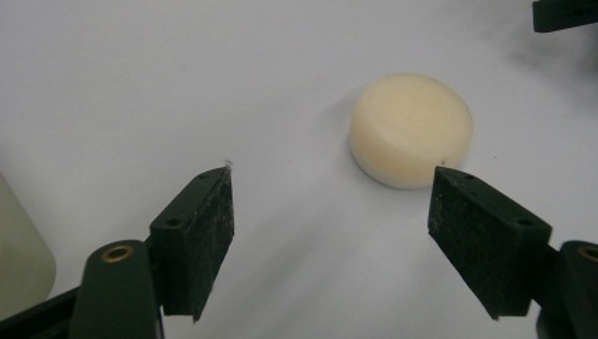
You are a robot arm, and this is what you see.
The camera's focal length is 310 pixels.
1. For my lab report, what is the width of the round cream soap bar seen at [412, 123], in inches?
I'd put it at 2.4 inches.
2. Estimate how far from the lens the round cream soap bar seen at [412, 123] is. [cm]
Roughly 16.0 centimetres from the viewpoint.
